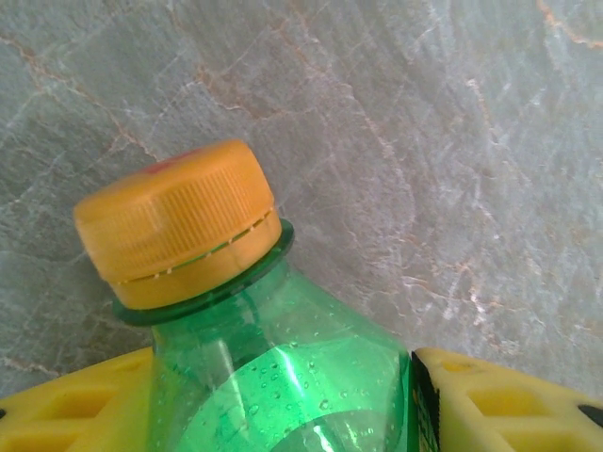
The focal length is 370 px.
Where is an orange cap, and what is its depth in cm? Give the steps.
Location: (180, 221)
Opposite edges: (95, 266), (270, 188)
Size in pixels = √((270 − 95)² + (266 − 188)²) = 192 px
Real size ≈ 3.6 cm
Depth = focal length × real size ÷ size in pixels = 370 × 3.6 ÷ 192 = 6.9 cm
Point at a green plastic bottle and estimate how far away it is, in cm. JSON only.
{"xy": [284, 378], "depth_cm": 6.8}
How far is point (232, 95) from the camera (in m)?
0.10
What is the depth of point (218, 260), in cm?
6.6
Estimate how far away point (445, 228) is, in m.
0.16
